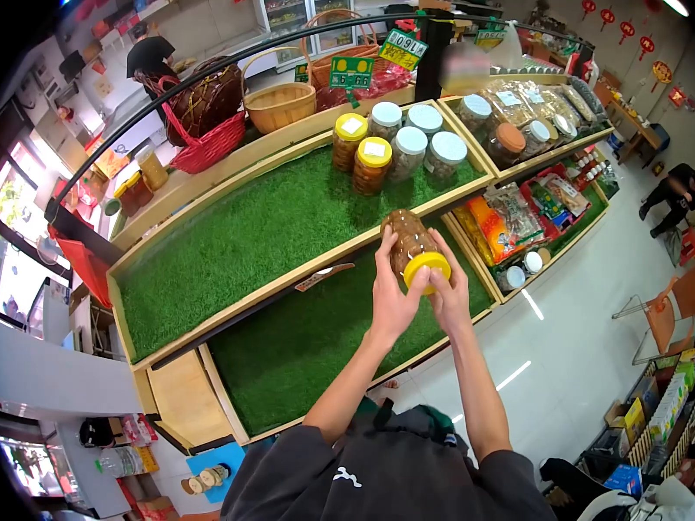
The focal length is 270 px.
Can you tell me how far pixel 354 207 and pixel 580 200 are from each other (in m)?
1.142

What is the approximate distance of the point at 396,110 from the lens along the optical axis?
551 millimetres

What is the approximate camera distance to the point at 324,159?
0.702 metres

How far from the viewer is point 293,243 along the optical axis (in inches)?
25.50

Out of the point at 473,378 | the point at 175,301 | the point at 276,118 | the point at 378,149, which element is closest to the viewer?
the point at 473,378

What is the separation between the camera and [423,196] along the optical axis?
68.0 centimetres

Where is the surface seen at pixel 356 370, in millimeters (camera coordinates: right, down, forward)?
(12, 170, 391)

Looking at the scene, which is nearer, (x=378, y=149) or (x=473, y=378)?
(x=473, y=378)

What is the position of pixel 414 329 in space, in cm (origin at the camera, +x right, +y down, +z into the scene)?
(23.8, 24.7, 91.6)

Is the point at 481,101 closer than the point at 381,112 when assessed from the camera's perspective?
No

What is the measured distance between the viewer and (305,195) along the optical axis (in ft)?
2.222

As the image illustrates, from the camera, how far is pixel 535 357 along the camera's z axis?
4.999 ft

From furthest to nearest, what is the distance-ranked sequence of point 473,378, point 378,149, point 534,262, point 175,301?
point 534,262, point 175,301, point 378,149, point 473,378

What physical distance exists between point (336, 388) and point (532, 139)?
0.832 m

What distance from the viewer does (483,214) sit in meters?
0.972

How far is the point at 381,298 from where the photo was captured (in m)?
0.396

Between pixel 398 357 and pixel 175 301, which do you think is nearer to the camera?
pixel 175 301

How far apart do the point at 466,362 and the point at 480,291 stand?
67.6 cm

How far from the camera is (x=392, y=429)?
0.503m

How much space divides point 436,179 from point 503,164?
219 mm

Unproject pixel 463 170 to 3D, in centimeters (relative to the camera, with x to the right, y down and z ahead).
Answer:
(33.5, -26.9, 70.1)

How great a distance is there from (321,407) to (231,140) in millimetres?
718

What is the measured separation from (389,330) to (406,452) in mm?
220
